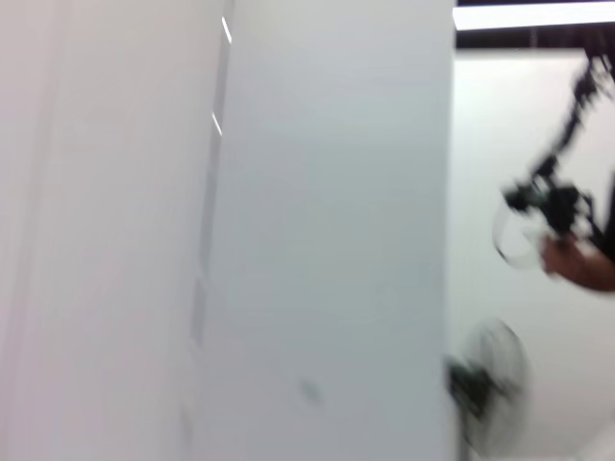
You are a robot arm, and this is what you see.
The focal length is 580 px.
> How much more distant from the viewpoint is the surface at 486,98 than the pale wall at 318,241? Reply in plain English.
Roughly 1.816 metres farther from the camera.
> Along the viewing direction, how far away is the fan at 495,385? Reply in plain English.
Estimated at 2.422 metres.
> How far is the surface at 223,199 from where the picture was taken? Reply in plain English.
About 0.958 metres.
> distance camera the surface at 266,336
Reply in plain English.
About 0.915 metres.
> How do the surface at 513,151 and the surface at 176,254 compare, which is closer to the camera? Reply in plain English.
Pretty sure it's the surface at 176,254.
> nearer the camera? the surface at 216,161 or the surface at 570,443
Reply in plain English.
The surface at 216,161 is closer to the camera.
